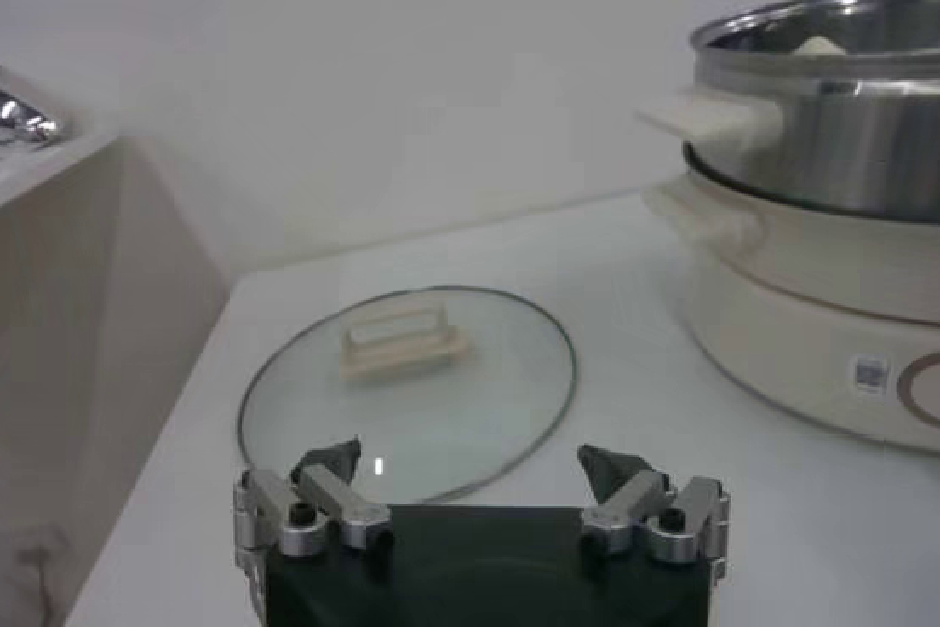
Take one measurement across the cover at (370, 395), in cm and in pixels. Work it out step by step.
Real span ≈ 27.8 cm
Edges: (244, 395), (573, 395)
Span in pixels = 573 - 244 = 329 px
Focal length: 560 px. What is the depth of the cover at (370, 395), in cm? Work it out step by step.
Distance from the camera = focal length × real span / span in pixels = 560 × 27.8 / 329 = 47.3 cm
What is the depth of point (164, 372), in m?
0.788
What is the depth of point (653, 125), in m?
0.326
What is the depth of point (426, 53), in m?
0.610
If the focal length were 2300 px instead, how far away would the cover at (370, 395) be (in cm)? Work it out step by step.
Distance from the camera = focal length × real span / span in pixels = 2300 × 27.8 / 329 = 194.3 cm
